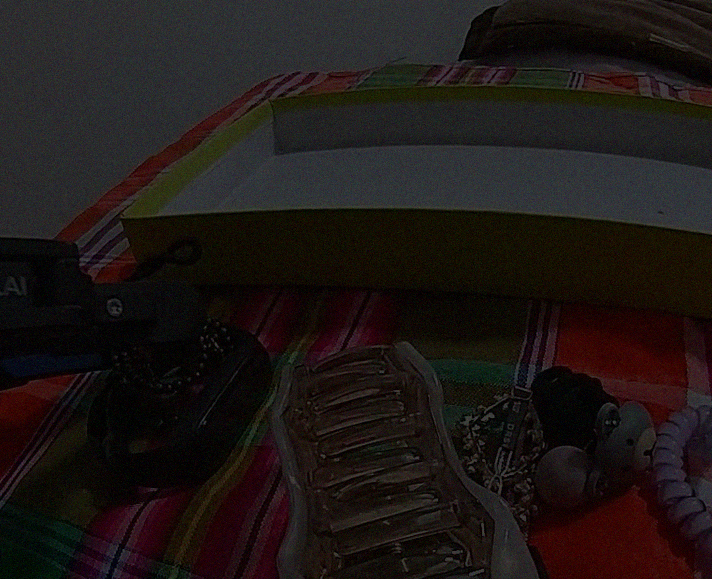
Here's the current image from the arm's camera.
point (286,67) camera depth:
1098 mm
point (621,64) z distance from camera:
478 mm
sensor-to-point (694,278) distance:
163 mm
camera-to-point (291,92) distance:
447 mm
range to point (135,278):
190 mm
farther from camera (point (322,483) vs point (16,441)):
Point (16,441)
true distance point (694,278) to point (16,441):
243 mm
